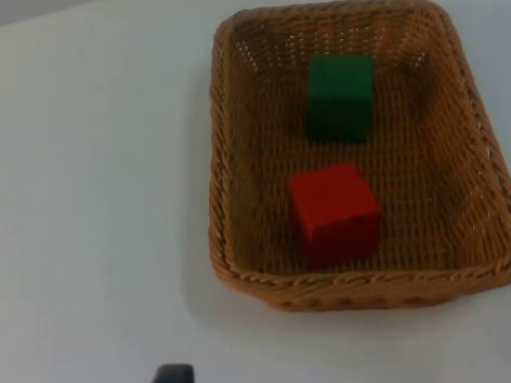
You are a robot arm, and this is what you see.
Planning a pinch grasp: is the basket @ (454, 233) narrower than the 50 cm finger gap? Yes
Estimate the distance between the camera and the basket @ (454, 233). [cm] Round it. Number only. 47
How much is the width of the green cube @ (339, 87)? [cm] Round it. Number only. 5
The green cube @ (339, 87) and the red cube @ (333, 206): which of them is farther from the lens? green cube
